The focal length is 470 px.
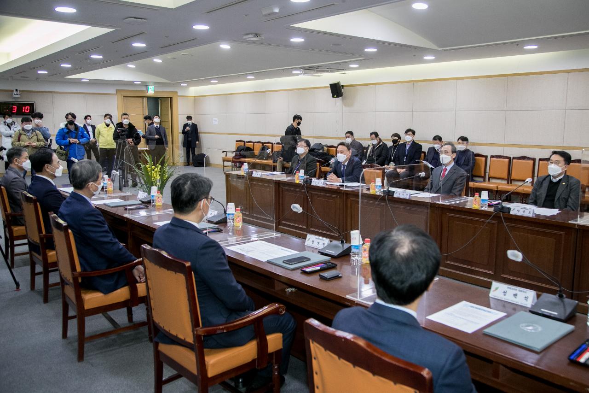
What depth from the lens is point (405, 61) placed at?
28.7 feet

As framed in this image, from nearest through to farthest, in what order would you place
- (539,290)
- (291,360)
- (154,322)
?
(154,322)
(291,360)
(539,290)

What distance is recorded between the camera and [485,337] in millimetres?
1757

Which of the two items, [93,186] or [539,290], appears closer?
[93,186]

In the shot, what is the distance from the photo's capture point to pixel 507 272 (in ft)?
13.6

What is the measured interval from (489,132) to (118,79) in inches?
358

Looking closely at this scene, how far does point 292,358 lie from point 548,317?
1637mm

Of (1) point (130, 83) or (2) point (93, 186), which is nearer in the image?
(2) point (93, 186)

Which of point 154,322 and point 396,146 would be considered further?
point 396,146

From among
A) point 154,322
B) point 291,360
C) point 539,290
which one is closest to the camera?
point 154,322

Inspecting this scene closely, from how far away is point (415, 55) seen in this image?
7836mm

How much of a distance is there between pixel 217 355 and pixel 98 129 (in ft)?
29.4

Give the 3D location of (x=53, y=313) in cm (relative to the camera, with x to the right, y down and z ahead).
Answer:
(-195, 94, 376)

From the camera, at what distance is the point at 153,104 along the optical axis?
51.1 ft

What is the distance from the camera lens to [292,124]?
1121 centimetres

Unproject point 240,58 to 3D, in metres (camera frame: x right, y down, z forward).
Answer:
(-1.05, -2.69, 9.07)

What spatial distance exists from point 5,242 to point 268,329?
11.1ft

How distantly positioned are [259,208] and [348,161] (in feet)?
6.07

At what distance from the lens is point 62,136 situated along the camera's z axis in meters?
9.62

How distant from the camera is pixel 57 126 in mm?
13656

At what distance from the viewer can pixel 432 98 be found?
363 inches

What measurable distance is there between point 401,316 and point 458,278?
349 centimetres

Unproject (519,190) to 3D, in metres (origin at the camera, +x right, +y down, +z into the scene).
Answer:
(3.45, -0.10, 7.13)
